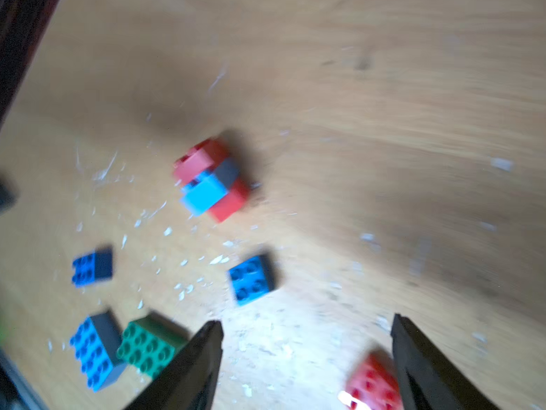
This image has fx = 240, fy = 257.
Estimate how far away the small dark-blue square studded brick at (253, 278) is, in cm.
20.6
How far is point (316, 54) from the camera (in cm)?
24.2
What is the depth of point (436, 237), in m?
0.179
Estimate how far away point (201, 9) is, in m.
0.313
